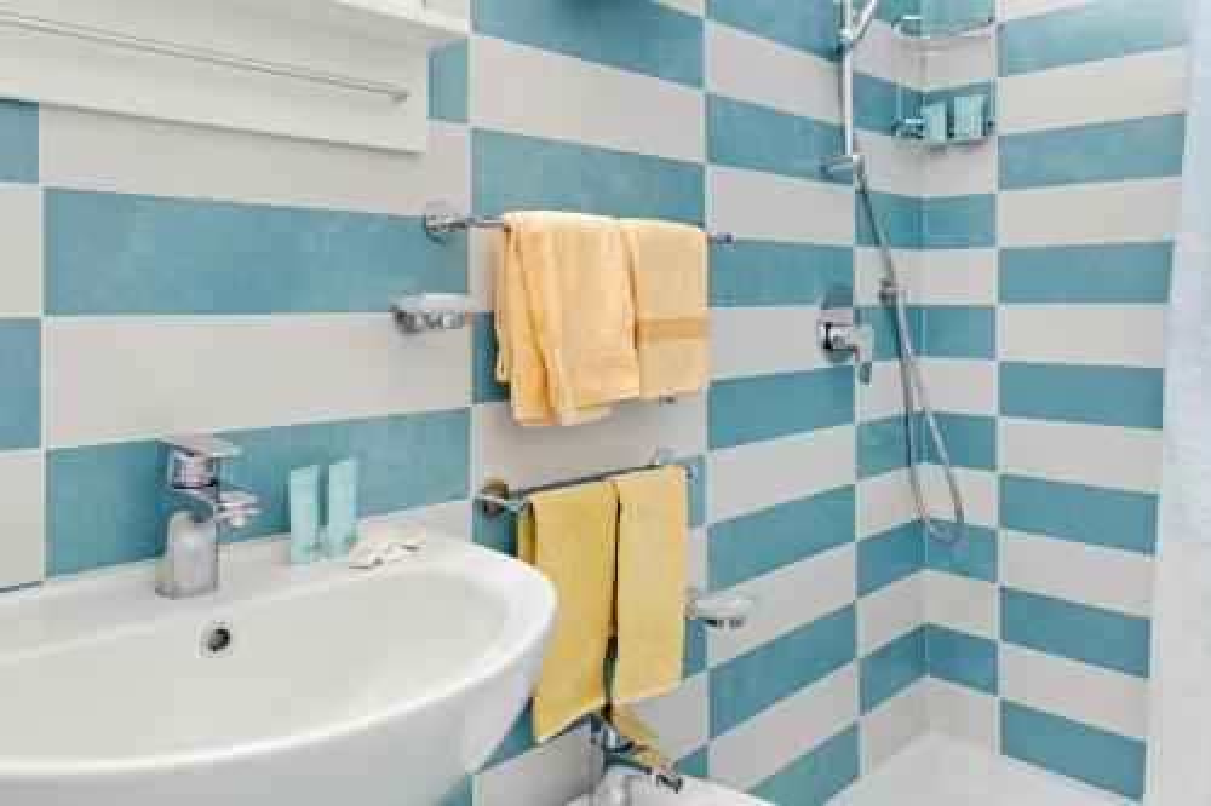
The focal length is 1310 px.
Query: Whats the length of the toiletry bottle at column 342, row 507
Result: 0.12 m.
Query: Whats the length of the blue wall tile at column 260, row 468
Result: 0.53 m.
Query: Whats the length of the white wall tile at column 238, row 373
Result: 0.51 m.
Query: check: width of the toiletry bottle at column 342, row 507 < 0.01 m? Reply YES or NO.
Result: NO.
